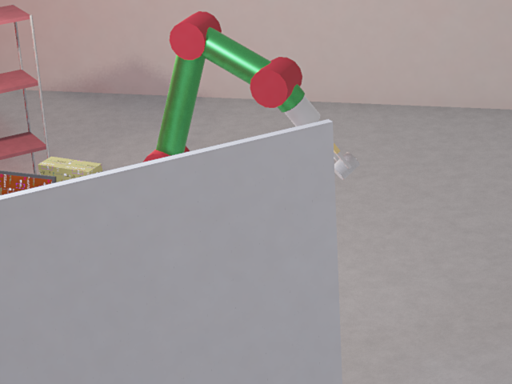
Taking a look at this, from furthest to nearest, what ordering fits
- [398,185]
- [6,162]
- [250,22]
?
1. [250,22]
2. [6,162]
3. [398,185]

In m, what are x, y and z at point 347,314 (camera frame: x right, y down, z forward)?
(0.330, 0.442, 4.790)

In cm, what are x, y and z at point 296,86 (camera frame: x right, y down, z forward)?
(10.5, -27.4, 344.7)

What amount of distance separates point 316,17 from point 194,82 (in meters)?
3.267

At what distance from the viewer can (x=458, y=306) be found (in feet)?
15.742

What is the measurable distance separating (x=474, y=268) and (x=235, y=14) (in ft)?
7.828

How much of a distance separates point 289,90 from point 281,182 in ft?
1.221

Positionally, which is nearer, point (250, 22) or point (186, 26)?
point (186, 26)

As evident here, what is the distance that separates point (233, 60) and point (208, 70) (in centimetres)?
361.5

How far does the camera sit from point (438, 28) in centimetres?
662.5

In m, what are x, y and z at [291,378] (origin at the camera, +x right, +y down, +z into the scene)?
(0.089, 0.466, 3.322)

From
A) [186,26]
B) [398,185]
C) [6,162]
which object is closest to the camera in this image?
[186,26]

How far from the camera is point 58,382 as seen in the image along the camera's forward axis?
9.891ft

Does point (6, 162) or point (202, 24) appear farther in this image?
point (6, 162)

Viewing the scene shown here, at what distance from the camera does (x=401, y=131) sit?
21.268 ft

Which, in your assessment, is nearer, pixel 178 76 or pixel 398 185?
pixel 178 76

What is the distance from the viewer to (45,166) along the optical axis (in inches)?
139.80

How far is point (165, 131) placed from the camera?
3.683 m

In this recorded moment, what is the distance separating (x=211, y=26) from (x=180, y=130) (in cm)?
30.8

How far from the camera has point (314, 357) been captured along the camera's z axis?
3.334 m

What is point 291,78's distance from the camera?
3.419 m

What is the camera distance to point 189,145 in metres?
6.477

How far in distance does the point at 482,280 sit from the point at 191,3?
8.683 ft
